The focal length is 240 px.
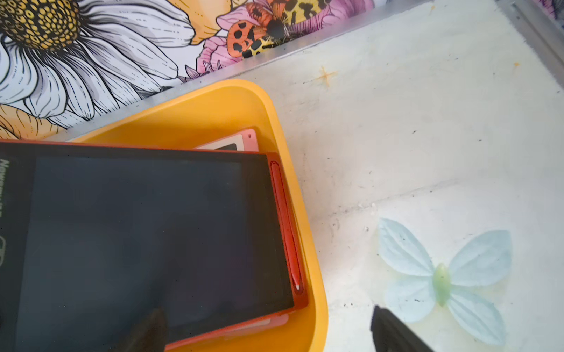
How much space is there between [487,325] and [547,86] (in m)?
0.22

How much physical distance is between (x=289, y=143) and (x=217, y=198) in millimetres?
116

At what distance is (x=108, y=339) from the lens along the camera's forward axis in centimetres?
13.6

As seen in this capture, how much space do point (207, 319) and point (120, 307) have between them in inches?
2.24

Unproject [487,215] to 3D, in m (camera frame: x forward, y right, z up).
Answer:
(0.221, 0.184, -0.033)

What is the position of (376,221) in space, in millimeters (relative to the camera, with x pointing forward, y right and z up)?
(234, 92, -42)

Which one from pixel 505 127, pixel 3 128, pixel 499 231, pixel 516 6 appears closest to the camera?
pixel 499 231

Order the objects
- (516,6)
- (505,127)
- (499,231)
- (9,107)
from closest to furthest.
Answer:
1. (499,231)
2. (505,127)
3. (516,6)
4. (9,107)

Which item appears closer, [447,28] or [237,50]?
[447,28]

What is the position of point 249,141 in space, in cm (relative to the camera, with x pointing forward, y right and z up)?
(26.6, -3.8, 3.6)

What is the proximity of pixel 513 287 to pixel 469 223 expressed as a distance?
2.11 inches

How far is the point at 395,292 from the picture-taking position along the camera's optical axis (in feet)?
0.70

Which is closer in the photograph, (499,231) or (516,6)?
(499,231)

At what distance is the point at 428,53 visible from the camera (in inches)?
11.34

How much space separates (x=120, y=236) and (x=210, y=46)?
0.28 meters

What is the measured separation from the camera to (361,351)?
0.20 metres

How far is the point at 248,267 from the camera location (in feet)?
0.61

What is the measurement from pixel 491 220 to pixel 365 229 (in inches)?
4.20

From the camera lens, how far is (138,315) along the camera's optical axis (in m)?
0.14

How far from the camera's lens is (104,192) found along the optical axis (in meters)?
0.16

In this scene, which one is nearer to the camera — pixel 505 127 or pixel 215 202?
pixel 215 202

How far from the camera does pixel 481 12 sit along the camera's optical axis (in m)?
0.29

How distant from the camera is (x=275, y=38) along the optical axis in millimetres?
356
